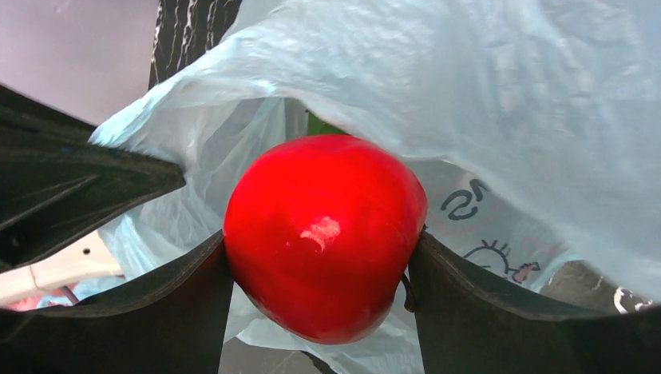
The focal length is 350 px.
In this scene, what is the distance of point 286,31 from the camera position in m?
0.132

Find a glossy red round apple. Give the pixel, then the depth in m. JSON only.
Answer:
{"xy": [324, 233], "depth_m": 0.101}

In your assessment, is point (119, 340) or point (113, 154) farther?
point (113, 154)

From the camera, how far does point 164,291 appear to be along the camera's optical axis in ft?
0.265

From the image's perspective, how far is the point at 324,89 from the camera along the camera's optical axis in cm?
13.5

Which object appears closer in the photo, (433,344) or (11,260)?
(433,344)

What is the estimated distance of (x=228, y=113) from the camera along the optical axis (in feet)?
0.541

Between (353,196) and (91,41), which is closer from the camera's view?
(353,196)

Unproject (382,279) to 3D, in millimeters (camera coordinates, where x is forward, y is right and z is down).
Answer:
(104, 16, 28)

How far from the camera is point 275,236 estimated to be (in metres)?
0.106

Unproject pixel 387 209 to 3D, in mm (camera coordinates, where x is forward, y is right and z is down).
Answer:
(105, 17, 7)

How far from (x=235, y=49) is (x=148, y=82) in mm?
619

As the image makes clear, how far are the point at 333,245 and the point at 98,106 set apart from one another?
2.260 feet

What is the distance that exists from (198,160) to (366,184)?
0.326 ft

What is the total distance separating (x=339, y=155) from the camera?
0.112 meters

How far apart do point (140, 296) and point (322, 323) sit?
5.4 centimetres

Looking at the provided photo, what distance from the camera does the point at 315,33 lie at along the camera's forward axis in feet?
0.435

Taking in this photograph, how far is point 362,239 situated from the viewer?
0.332ft
